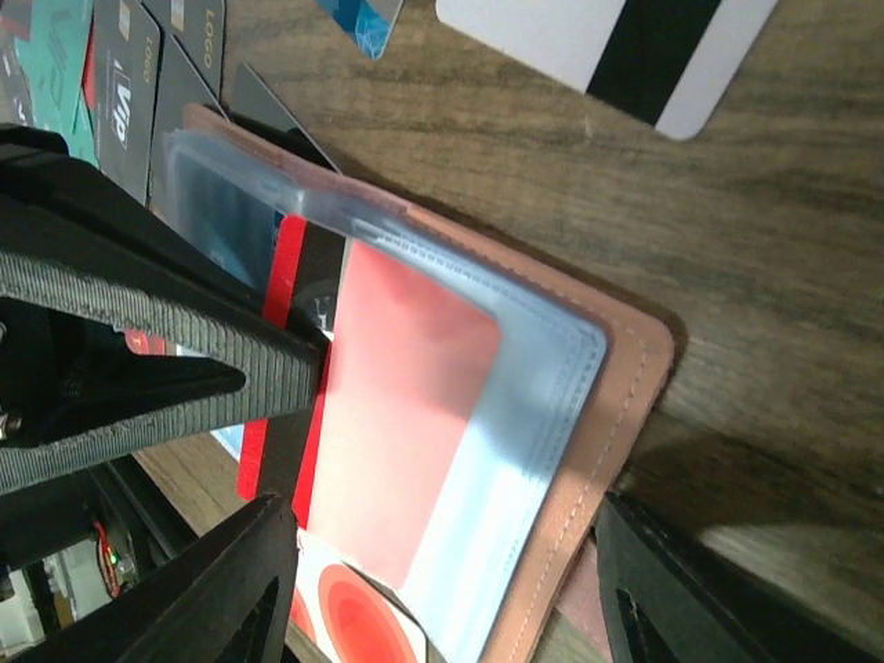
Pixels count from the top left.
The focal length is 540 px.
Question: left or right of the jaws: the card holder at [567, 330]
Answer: right

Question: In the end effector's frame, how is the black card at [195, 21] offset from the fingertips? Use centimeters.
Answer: 7.4 to the left, 8.8 up, 10.6 forward

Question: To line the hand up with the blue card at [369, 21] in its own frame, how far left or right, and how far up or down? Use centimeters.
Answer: 1.6 to the left, 8.2 up

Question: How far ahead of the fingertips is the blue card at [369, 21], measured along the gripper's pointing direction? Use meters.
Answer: 0.052

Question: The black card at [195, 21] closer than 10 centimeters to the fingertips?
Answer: No.

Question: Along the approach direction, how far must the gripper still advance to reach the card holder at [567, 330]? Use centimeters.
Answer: 0.8

